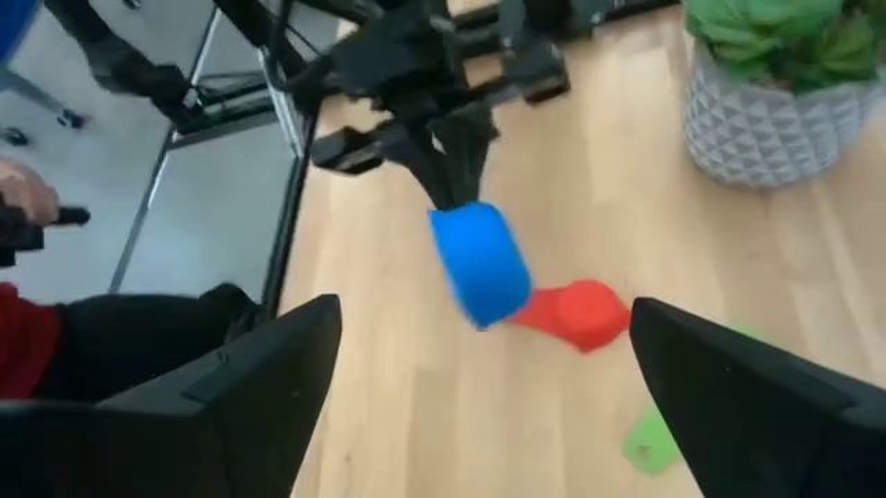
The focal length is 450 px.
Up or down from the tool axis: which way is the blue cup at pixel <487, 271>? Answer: Down
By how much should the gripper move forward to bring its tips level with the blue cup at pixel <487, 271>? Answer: About 9.4 cm
